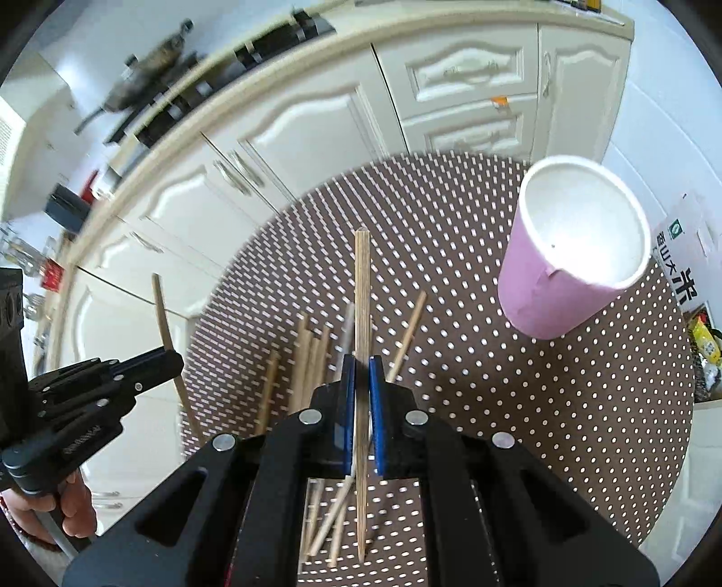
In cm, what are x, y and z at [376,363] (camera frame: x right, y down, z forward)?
(0.7, 2.8, 11.0)

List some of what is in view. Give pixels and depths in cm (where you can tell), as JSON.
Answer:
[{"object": "loose chopsticks", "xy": [312, 356], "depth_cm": 23.3}, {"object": "pink paper cup", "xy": [568, 257]}]

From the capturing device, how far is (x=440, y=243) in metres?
0.233

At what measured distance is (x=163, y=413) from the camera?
882 millimetres

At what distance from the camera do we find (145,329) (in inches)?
39.21

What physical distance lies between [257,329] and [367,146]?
52.8cm

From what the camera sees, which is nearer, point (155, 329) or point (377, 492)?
point (377, 492)

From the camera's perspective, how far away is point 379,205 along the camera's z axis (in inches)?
10.62

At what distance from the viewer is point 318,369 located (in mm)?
227

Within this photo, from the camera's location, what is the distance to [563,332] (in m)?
0.158

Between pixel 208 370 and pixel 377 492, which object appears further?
pixel 208 370

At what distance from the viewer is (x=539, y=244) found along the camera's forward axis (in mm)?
101

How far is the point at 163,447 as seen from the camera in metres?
0.805

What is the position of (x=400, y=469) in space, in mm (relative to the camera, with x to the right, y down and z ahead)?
(11, 47, 64)

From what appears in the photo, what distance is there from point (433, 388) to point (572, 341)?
0.385 feet

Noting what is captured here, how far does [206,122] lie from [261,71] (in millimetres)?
157

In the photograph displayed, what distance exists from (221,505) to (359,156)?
2.290 feet

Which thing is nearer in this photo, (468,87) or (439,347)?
(439,347)
